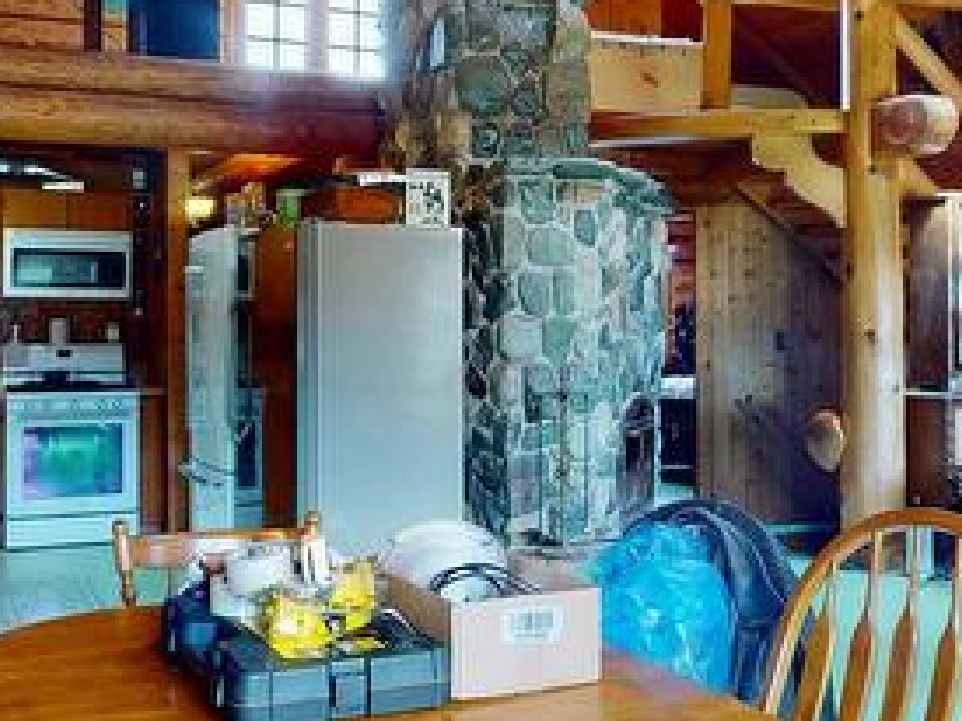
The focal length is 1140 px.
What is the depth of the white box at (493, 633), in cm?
162.7
